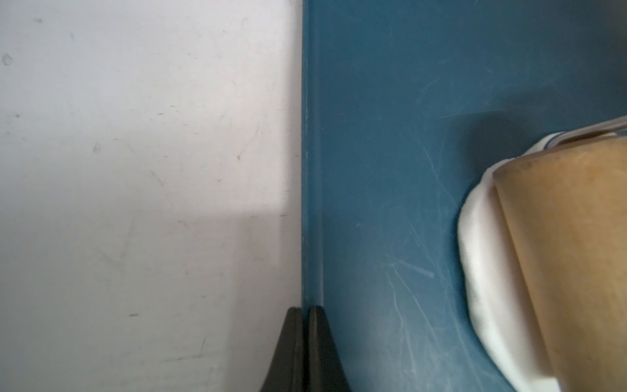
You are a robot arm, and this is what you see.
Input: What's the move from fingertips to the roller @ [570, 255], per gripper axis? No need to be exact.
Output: 9cm to the right, 4cm up, 1cm back
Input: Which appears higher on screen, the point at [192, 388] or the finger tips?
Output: The finger tips
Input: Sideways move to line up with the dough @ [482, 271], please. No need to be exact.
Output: 7cm to the right
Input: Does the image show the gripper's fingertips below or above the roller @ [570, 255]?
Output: Below
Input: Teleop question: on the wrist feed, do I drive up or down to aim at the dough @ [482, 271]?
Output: Up
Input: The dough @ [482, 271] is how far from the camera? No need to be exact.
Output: 9cm
